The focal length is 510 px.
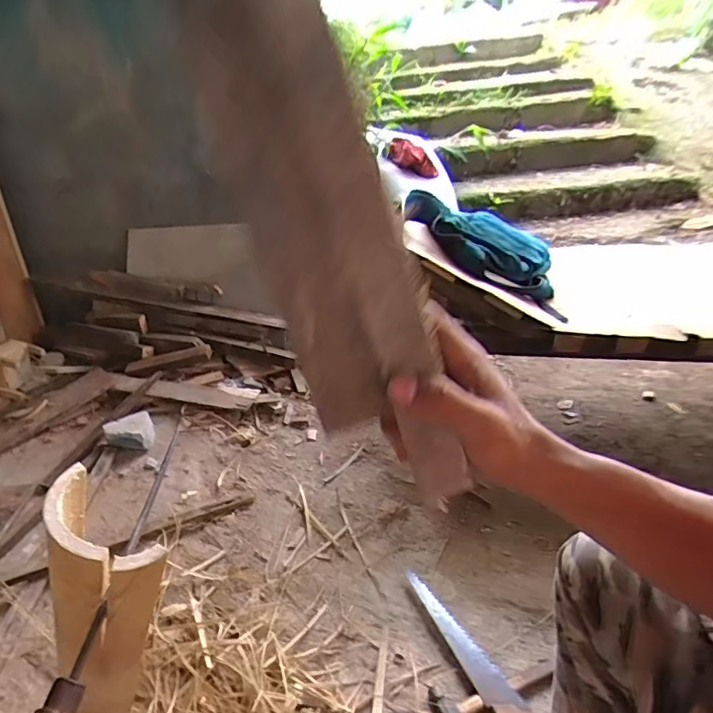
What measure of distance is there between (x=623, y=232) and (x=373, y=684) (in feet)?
7.613

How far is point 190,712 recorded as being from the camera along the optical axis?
2.376 feet

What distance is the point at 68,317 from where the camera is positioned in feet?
5.946

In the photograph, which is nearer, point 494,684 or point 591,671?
point 591,671

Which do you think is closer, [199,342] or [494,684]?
[494,684]

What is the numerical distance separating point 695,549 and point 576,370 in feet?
5.029

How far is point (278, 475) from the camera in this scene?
1298 millimetres

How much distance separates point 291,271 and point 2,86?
6.944ft

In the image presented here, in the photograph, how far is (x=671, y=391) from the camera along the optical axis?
5.744ft

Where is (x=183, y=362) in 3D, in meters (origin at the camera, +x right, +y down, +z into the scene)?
(-0.568, 0.023, 1.605)

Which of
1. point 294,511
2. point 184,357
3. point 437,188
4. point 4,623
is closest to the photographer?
point 4,623

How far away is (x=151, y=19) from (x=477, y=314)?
119.7 cm

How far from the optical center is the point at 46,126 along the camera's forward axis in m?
1.865

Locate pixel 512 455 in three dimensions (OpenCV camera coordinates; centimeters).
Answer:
(8.6, 5.9, 30.6)

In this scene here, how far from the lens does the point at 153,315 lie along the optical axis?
1.773 meters

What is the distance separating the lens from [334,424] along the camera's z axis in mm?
308

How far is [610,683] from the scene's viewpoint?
0.515 meters

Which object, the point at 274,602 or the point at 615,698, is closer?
the point at 615,698

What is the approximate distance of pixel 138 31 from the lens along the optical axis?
1497mm

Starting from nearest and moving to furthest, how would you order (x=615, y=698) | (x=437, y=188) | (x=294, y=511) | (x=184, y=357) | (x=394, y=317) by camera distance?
(x=394, y=317) < (x=615, y=698) < (x=294, y=511) < (x=184, y=357) < (x=437, y=188)

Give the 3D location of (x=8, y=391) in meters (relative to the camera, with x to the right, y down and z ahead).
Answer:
(-1.136, 0.112, 1.509)

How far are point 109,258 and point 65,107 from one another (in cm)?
60.7

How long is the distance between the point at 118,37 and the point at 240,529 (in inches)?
57.55
